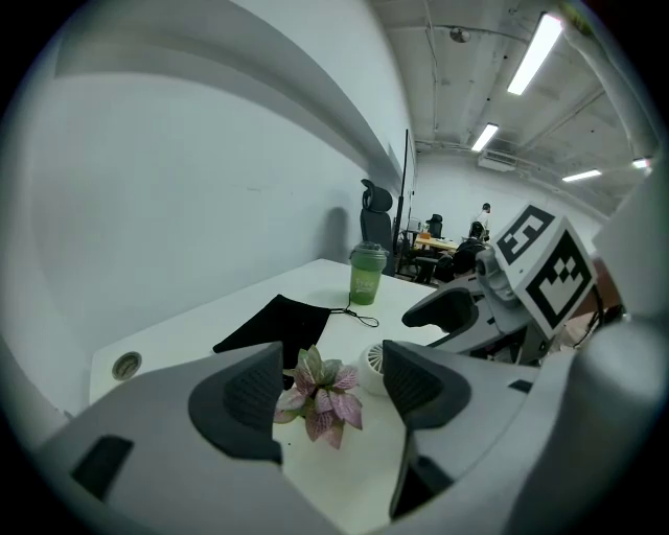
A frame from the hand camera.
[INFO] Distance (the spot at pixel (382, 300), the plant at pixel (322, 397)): 0.345 meters.
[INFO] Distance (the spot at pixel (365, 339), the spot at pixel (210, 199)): 0.496 meters.
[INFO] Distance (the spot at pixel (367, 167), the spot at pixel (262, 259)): 1.130 meters.
